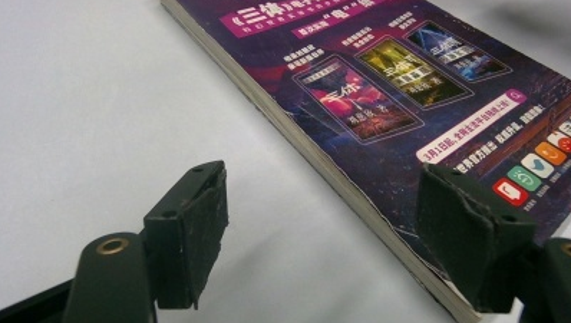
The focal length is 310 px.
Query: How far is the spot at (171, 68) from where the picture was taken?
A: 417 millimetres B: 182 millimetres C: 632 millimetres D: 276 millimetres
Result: B
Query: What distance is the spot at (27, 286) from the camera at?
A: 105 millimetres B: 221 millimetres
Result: A
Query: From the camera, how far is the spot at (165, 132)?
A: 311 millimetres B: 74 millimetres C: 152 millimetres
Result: C
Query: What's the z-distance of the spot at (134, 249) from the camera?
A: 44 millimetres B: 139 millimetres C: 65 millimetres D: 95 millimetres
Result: C
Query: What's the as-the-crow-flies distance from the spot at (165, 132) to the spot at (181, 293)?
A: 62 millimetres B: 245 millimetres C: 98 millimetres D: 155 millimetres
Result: C
